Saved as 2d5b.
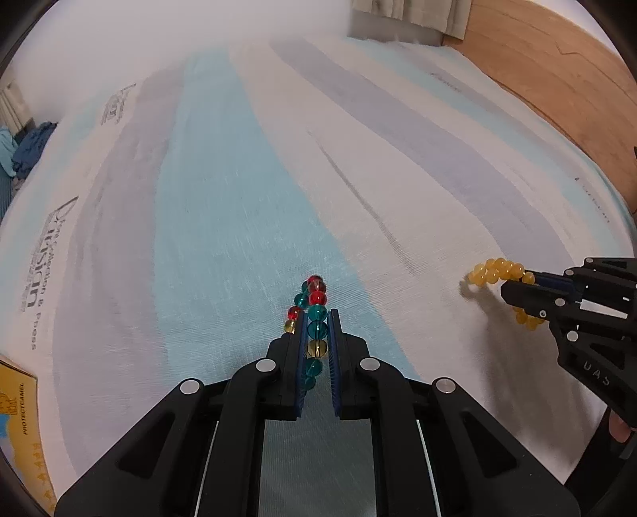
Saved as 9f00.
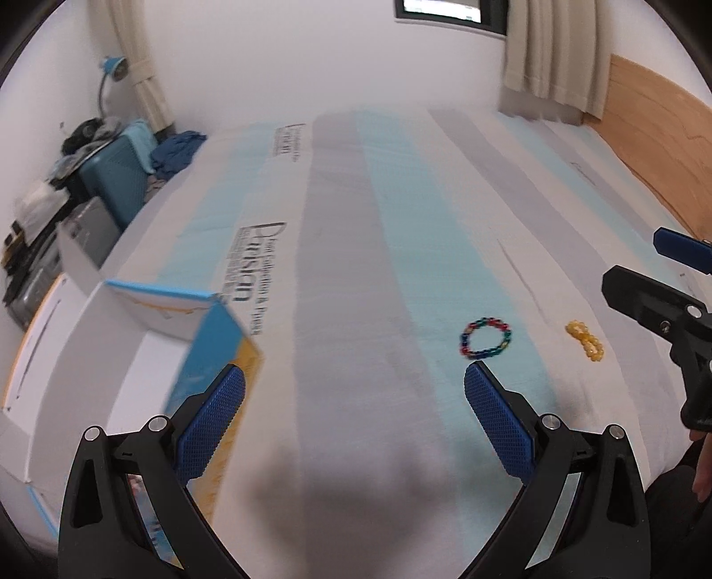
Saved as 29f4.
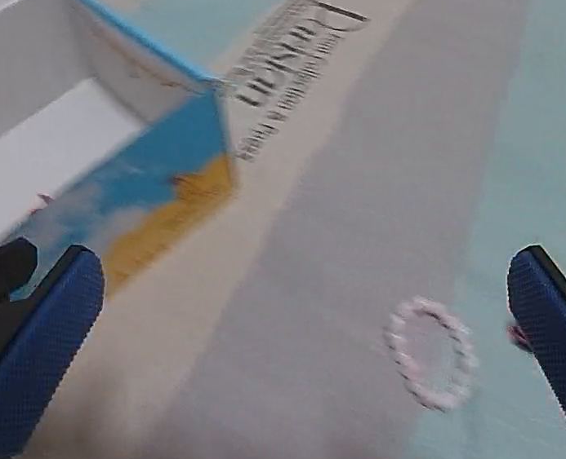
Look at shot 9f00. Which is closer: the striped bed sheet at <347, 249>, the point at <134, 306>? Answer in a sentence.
The point at <134, 306> is nearer.
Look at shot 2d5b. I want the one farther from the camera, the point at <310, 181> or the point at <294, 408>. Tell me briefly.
the point at <310, 181>
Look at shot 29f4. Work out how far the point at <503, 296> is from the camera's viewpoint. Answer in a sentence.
The camera is 0.351 m from the point at <503, 296>.
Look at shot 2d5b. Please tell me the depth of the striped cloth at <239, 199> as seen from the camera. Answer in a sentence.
That's 0.217 m.
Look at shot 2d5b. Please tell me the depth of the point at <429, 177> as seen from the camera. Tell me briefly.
0.245 m from the camera.
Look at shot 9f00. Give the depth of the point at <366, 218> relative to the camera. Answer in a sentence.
It's about 0.494 m away.
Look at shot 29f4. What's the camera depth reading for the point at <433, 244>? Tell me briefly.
0.379 m, roughly.
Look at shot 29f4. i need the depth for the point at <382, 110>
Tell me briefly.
Estimated at 0.461 m.
